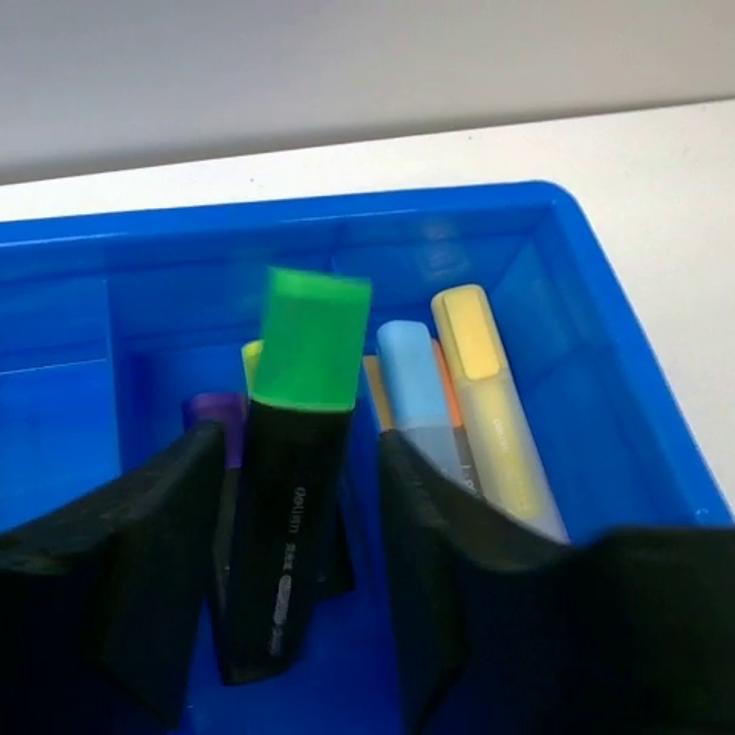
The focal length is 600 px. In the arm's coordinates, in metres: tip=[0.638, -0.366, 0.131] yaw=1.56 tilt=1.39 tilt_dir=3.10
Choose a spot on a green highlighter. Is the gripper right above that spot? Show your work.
Green highlighter: at (302, 397)
Going straight down, the gripper lands at: (297, 440)
Error right in the picture ≈ -0.001 m
Error up in the picture ≈ 0.003 m
Picture right, in the arm's axes = (cos(yaw), sin(yaw)) = (cos(1.56), sin(1.56)) = (0.011, 1.000)
Picture up, in the arm's axes = (-sin(yaw), cos(yaw)) = (-1.000, 0.011)
Move = error right * picture right + error up * picture up = -0.001 * (0.011, 1.000) + 0.003 * (-1.000, 0.011) = (-0.003, -0.001) m
Target = tip + move = (0.638, -0.366) + (-0.003, -0.001) = (0.635, -0.367) m
Length of the move = sqrt((-0.003)^2 + (-0.001)^2) = 0.003 m
Lined up (within 0.02 m)? 0.003 < 0.02, so yes
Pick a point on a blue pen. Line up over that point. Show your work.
Blue pen: at (411, 375)
Going straight down, the gripper lands at: (297, 440)
Error right in the picture ≈ 0.049 m
Error up in the picture ≈ 0.055 m
Picture right, in the arm's axes = (cos(yaw), sin(yaw)) = (cos(1.56), sin(1.56)) = (0.011, 1.000)
Picture up, in the arm's axes = (-sin(yaw), cos(yaw)) = (-1.000, 0.011)
Move = error right * picture right + error up * picture up = 0.049 * (0.011, 1.000) + 0.055 * (-1.000, 0.011) = (-0.054, 0.050) m
Target = tip + move = (0.638, -0.366) + (-0.054, 0.050) = (0.584, -0.316) m
Length of the move = sqrt((-0.054)^2 + 0.050^2) = 0.074 m
Already lined up (within 0.02 m)? 0.074 >= 0.02, so no
